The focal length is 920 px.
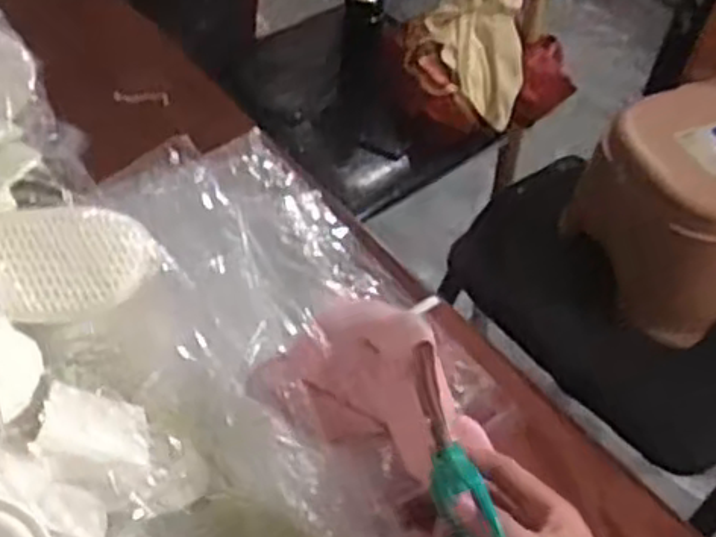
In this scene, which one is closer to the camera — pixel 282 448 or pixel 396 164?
pixel 282 448

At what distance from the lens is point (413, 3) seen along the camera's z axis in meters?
2.491

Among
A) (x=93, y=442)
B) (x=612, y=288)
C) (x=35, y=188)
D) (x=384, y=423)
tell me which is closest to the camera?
(x=93, y=442)

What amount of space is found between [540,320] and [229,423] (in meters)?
0.914

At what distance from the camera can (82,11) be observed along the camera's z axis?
1.028 metres

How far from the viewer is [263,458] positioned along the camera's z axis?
2.260 ft

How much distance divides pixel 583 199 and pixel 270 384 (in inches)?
28.30

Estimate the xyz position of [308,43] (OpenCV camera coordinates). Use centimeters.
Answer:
(-8.1, -36.6, 150.5)

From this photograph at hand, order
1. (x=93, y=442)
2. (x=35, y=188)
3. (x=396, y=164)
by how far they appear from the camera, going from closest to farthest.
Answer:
(x=93, y=442) → (x=35, y=188) → (x=396, y=164)

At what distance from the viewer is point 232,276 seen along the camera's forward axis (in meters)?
0.785

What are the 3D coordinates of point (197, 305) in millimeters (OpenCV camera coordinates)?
(-138, 32, 789)

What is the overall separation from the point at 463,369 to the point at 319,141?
854 millimetres

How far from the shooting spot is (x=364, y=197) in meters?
1.463

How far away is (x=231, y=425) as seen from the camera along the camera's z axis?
27.45 inches

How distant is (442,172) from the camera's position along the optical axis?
1.463 meters

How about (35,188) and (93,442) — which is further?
(35,188)

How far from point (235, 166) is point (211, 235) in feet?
0.309

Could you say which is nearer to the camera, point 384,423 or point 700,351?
point 384,423

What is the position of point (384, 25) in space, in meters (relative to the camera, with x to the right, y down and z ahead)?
(0.040, -0.374, 1.431)

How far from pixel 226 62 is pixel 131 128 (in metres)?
0.616

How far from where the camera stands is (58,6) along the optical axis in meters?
1.043

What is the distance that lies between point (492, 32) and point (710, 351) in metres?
0.562

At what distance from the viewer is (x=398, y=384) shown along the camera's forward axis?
0.666m
